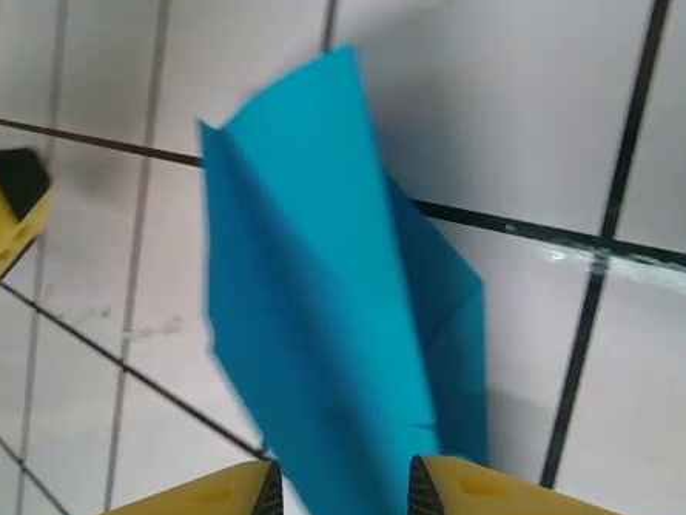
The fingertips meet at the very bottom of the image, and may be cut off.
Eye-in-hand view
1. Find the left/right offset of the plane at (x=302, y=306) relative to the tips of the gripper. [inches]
left: 0.4
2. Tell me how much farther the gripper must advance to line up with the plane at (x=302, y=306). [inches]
3.2
